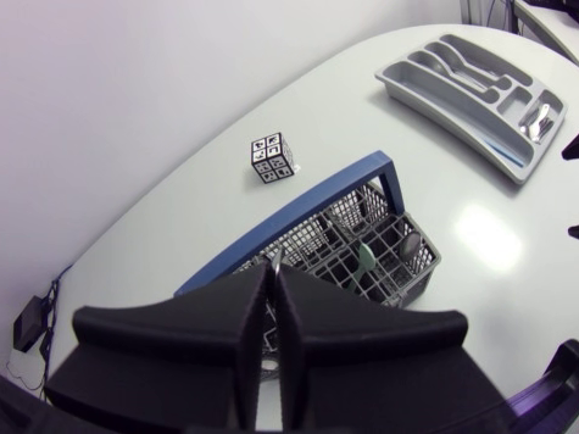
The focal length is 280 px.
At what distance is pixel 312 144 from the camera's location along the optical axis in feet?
1.75

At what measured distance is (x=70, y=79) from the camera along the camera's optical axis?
1.268 ft

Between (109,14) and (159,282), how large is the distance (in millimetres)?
563

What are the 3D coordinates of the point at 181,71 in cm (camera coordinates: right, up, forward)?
(-24.2, 32.7, 52.5)

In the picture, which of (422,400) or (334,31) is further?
(334,31)

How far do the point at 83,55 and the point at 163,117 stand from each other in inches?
9.95

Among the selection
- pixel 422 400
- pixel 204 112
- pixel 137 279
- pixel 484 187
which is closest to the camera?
pixel 422 400

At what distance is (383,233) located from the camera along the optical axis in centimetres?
26.4

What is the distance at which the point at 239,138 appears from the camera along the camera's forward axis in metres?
0.63

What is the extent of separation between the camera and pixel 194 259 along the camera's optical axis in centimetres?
49.4

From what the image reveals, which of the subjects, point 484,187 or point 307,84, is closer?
point 484,187

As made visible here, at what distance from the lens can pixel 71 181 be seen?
1.723 ft

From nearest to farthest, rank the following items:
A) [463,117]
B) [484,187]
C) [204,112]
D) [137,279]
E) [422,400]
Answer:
[422,400] < [484,187] < [463,117] < [137,279] < [204,112]

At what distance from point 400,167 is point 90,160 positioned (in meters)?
0.67

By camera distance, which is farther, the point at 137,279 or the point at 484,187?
the point at 137,279

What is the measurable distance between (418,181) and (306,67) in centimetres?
48.2

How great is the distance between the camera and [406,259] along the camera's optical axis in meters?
0.24

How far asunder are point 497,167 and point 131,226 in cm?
80.0

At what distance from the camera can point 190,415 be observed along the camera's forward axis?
29 mm

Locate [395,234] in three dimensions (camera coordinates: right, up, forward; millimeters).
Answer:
(108, -19, 266)

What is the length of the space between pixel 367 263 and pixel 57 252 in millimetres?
849

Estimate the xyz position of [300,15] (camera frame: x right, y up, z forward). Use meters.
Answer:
(0.038, 0.515, 0.572)

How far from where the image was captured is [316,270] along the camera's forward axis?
271mm
